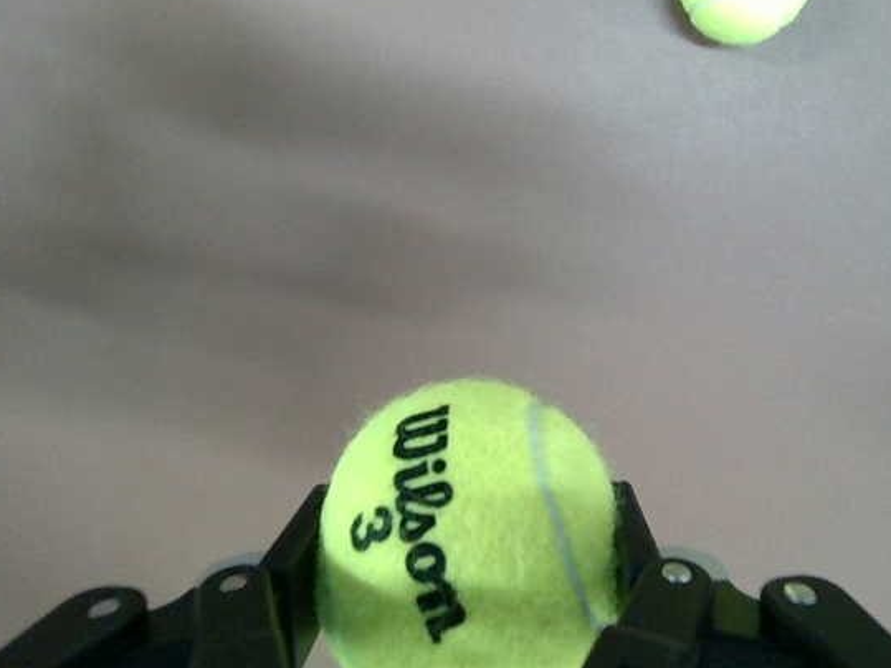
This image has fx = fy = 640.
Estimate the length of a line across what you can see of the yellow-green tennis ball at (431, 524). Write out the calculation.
Real span ~ 5.6 cm
Opposite edges: (321, 524), (615, 524)
Apparent span = 615 - 321 = 294 px
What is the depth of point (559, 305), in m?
0.433
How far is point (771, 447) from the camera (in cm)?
44.9
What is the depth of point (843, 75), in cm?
37.6
